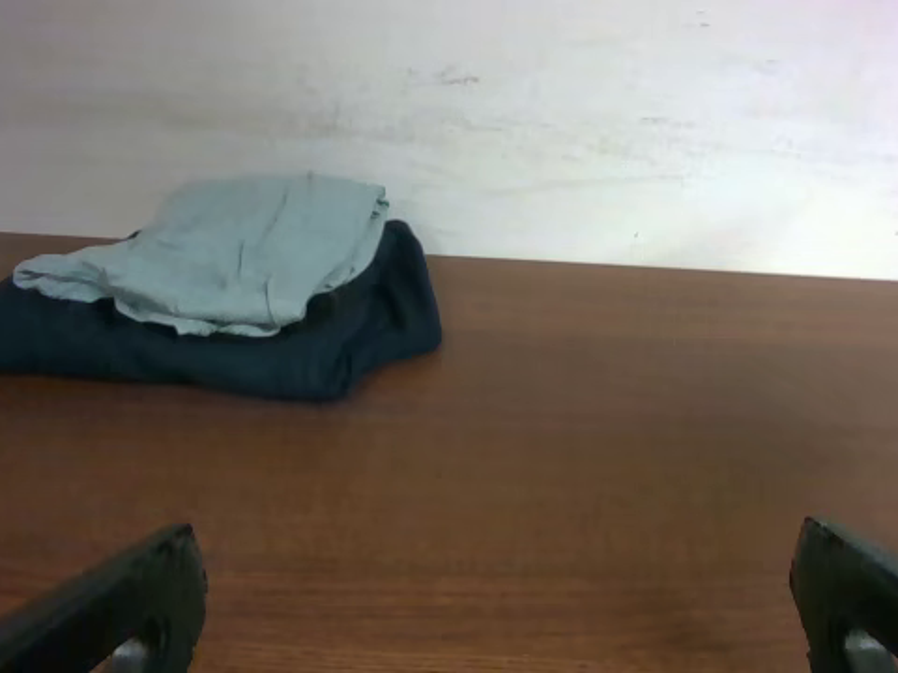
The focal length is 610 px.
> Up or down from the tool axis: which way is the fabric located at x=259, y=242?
down
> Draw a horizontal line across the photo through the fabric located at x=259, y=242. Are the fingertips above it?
no
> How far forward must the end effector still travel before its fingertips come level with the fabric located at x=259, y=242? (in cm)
34.5
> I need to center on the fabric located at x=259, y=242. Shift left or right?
left
